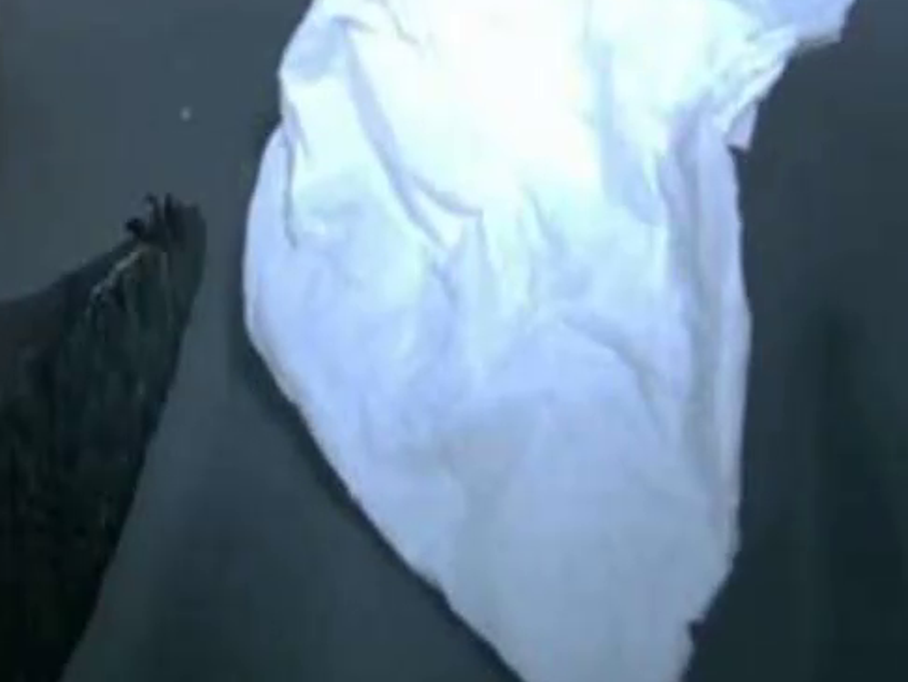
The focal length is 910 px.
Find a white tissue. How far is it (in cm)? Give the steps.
Position in the image: (473, 408)
Edges: (248, 237), (747, 350)
Size in pixels = sqrt((747 - 248)^2 + (350 - 237)^2) = 512 px
Physical size ≈ 6.8 cm
Distance = focal length * physical size / size in pixels = 910 * 6.8 / 512 = 12.1 cm
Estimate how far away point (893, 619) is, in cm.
11.9
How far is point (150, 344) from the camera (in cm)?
10.8
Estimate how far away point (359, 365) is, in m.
0.118
